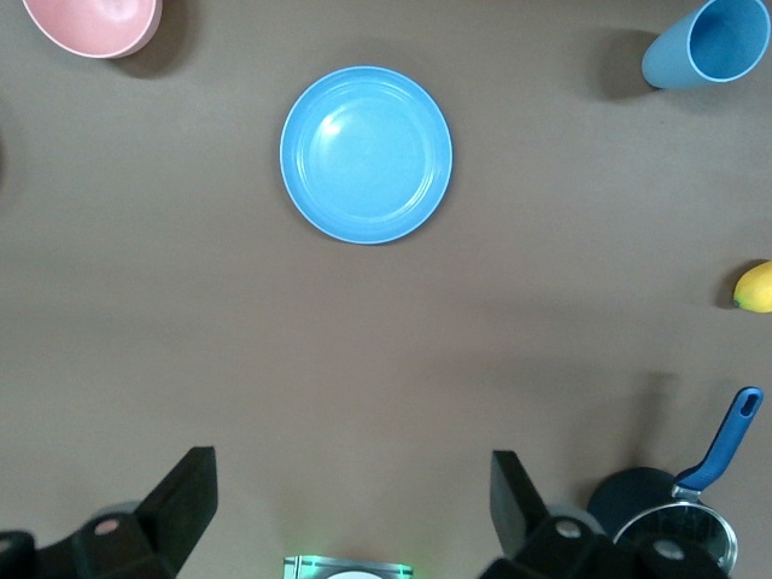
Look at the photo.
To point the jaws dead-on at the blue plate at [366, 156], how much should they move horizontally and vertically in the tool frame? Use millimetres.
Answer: 13 to the left / 174 up
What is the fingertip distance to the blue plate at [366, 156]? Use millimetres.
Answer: 448
